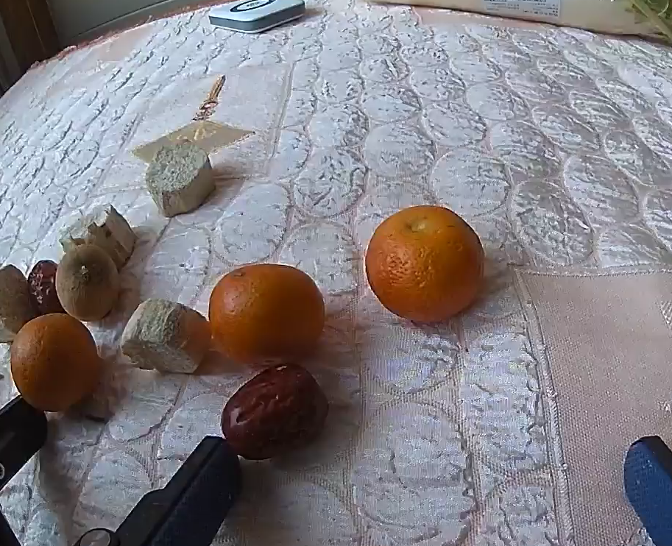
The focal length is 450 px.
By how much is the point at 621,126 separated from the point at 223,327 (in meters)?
0.207

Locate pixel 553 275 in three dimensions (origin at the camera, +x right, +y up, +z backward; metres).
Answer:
(0.070, 0.000, -0.135)

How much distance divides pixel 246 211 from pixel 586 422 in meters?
0.144

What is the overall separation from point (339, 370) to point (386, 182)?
0.085 metres

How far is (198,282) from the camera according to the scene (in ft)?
0.524

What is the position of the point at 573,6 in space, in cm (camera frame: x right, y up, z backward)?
(16.3, 20.7, -26.3)

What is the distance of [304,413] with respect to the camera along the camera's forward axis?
0.359 feet

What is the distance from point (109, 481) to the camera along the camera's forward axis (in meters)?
0.113

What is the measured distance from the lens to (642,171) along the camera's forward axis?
0.538 feet

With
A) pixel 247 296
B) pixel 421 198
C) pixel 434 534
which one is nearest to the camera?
pixel 434 534

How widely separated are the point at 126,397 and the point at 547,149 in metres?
0.193

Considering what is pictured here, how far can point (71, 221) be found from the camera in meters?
0.206

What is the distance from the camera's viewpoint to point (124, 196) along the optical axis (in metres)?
0.209

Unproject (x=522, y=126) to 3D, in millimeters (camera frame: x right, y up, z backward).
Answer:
(86, 72, -196)

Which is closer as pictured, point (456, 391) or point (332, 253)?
point (456, 391)

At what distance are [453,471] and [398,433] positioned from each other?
0.058ft

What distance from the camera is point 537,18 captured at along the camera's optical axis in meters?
0.288

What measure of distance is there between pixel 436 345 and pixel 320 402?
38 mm

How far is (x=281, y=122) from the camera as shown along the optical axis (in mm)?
227

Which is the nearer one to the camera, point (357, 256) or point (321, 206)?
point (357, 256)

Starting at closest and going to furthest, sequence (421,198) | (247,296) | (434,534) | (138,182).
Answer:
(434,534) < (247,296) < (421,198) < (138,182)

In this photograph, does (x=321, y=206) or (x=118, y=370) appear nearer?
(x=118, y=370)

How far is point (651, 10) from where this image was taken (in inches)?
9.19
